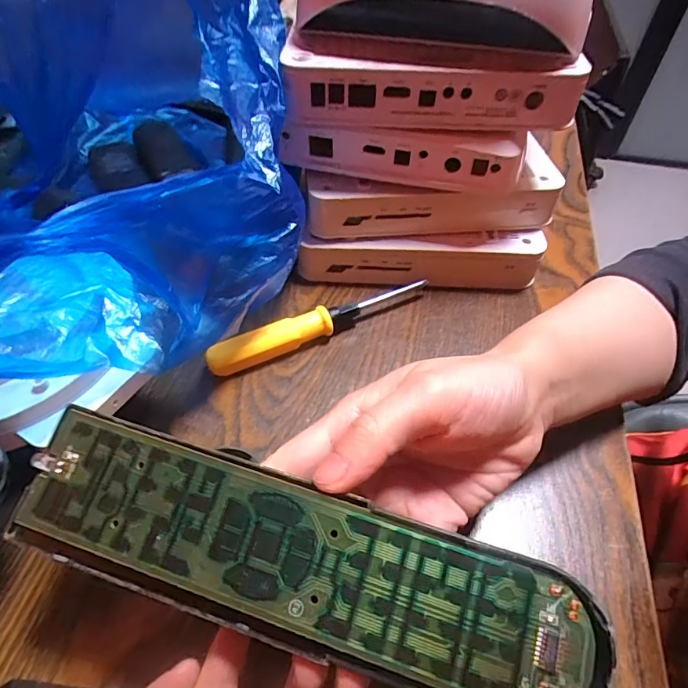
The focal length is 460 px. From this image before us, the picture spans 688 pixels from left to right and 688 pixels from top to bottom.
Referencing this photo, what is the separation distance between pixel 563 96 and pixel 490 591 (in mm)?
251

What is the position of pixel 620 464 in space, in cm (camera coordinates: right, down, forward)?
(15.5, 6.7, 25.6)

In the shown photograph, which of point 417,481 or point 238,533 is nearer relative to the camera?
point 238,533

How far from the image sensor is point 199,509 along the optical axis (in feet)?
0.51

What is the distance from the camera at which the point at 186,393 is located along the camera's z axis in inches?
10.97

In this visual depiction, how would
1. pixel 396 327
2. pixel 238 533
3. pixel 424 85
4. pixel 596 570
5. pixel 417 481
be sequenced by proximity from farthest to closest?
pixel 396 327 → pixel 424 85 → pixel 596 570 → pixel 417 481 → pixel 238 533

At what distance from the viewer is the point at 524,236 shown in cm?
32.3

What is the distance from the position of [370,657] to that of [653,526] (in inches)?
13.12

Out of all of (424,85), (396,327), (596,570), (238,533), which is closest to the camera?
(238,533)

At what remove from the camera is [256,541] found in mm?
150

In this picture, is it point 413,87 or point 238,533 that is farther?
point 413,87

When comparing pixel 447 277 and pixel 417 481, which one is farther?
pixel 447 277

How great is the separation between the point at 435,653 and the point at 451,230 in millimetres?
259

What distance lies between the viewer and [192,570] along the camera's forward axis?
148 mm

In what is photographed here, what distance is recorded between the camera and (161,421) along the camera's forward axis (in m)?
0.26

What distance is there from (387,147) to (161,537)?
248 millimetres

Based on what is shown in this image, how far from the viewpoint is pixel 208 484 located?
0.513 ft

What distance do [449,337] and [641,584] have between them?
0.17 m

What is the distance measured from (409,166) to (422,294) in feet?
0.29

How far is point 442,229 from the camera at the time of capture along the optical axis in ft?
1.05

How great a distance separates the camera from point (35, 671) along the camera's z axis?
0.636 ft

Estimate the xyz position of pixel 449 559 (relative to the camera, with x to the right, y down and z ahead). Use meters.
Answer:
(0.033, 0.068, 0.144)

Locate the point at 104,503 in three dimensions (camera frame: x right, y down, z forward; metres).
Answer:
(-0.082, 0.055, 0.157)
